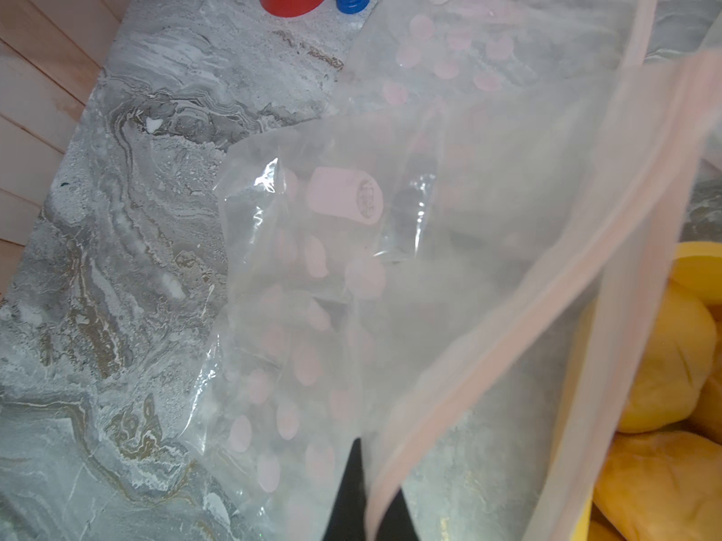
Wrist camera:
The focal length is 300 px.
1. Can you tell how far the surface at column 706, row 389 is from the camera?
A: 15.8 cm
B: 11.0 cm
A
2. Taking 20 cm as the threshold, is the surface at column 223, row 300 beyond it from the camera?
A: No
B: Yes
B
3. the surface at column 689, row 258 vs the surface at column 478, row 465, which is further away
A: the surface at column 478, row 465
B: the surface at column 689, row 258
A
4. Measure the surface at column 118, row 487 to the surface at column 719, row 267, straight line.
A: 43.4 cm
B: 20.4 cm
A
